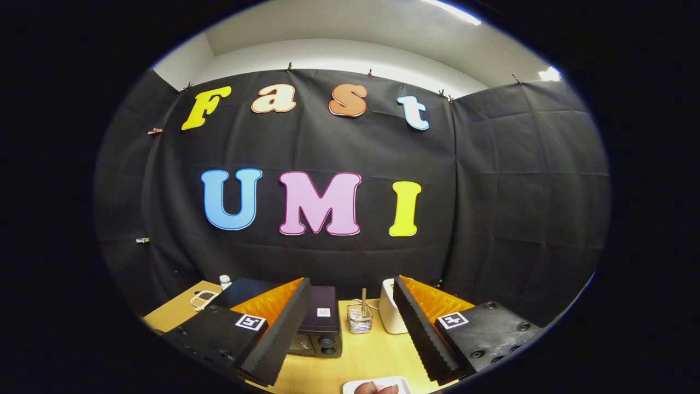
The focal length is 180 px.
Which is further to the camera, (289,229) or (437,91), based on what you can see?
(437,91)

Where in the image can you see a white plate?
(353,386)

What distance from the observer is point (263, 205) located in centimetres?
74.7

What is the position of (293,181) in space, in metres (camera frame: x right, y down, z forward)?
(-0.275, -0.118, 0.774)

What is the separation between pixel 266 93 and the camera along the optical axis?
2.381 feet

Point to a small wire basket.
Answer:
[360, 319]

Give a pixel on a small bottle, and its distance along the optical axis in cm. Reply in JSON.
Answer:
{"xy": [225, 282], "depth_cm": 52.2}

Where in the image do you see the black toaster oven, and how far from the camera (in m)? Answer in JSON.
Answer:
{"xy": [321, 324], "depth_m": 0.302}

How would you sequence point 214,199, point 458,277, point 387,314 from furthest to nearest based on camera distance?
point 458,277 → point 214,199 → point 387,314

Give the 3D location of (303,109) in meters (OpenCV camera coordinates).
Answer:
(-0.261, -0.554, 0.772)

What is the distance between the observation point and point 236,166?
0.71 metres

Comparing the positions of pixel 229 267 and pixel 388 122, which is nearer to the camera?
pixel 229 267

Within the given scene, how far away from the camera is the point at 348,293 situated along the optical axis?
82.1 centimetres

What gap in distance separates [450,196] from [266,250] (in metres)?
1.04

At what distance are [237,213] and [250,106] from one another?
0.66 m

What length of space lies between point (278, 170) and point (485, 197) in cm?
106.8

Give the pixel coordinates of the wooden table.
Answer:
(372,355)

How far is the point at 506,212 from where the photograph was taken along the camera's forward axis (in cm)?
65.8

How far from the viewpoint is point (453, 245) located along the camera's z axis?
37.04 inches

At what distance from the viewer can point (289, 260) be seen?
0.77m

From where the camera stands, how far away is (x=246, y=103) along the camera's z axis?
699mm

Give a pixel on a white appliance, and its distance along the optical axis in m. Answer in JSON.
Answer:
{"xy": [389, 314], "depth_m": 0.457}

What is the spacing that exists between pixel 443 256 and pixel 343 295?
2.072 ft
